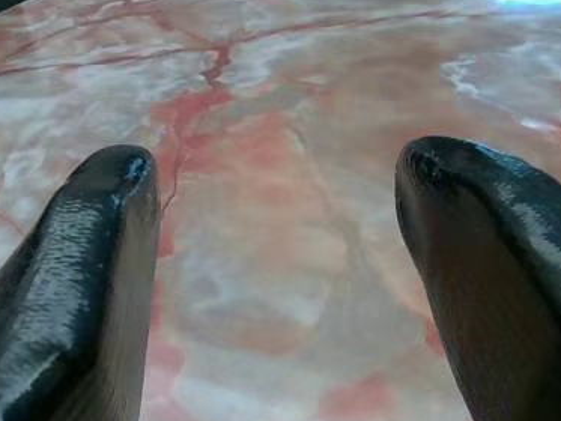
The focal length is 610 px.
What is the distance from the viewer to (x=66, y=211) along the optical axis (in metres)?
0.07

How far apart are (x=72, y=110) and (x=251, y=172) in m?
0.17

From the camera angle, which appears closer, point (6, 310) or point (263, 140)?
point (6, 310)

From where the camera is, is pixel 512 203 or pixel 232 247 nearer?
pixel 512 203

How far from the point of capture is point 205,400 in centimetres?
20.2

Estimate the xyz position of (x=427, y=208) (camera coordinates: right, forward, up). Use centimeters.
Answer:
(2.1, 8.9, 0.0)

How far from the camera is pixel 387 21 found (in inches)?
21.28

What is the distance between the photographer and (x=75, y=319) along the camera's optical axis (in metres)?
0.06

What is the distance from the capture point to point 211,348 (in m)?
0.22

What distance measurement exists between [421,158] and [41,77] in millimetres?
461

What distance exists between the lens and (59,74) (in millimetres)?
487

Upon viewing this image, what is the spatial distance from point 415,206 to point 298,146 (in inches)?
10.24

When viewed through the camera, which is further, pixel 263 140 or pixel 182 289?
pixel 263 140

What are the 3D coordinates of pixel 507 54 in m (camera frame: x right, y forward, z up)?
(0.161, 0.455, 0.111)

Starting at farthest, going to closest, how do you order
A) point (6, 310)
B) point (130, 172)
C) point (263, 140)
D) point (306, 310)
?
1. point (263, 140)
2. point (306, 310)
3. point (130, 172)
4. point (6, 310)

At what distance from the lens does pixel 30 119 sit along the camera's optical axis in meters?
0.41

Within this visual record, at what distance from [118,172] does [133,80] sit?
406 millimetres

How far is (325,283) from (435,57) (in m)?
0.27

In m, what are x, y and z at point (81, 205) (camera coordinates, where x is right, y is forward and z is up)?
(-0.023, 0.069, 0.001)

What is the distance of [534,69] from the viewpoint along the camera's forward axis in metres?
0.43

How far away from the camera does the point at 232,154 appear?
1.146 feet

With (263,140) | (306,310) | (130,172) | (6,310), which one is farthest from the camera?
(263,140)

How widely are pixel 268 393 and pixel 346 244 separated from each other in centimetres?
8.8
